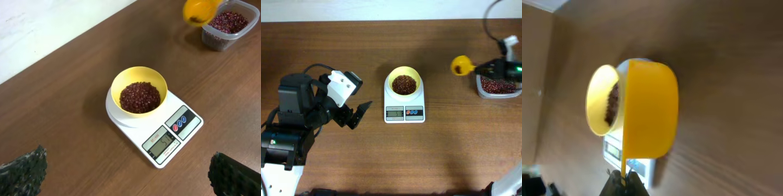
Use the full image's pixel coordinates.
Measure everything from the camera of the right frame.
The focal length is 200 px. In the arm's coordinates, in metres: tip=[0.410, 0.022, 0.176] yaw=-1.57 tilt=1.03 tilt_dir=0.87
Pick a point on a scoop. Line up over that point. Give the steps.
Scoop: at (648, 109)
Where the gripper would land: (765, 158)
Gap right in the picture: about 0.005 m, ignoring height (the point only appears left of the landing spot because of the viewpoint)
Gap up in the picture: about 0.035 m
Picture right, in the arm's axes = (cos(yaw), sin(yaw)) = (cos(-1.57), sin(-1.57)) = (0.001, -1.000)
Picture up, in the arm's axes = (-sin(yaw), cos(yaw)) = (1.000, 0.001)
Move = gap right * picture right + gap up * picture up = 0.005 * (0.001, -1.000) + 0.035 * (1.000, 0.001) = (0.035, -0.005) m
New position = tip + move = (0.410, 0.022) + (0.035, -0.005) = (0.445, 0.017) m
Distance to move = sqrt(0.035^2 + (-0.005)^2) = 0.035 m
Lined up already (within 0.02 m)? 0.035 >= 0.02, so no
